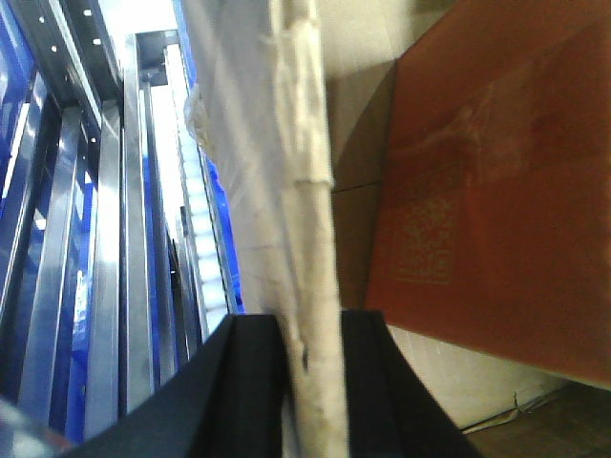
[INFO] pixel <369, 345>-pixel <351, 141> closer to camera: Pixel <369, 345>.
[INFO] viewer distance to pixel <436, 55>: 22.5cm.
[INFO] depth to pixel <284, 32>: 7.4cm.
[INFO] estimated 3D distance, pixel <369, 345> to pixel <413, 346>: 19.1cm.
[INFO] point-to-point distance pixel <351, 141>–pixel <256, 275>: 17.4cm.
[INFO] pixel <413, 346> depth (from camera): 26.5cm.
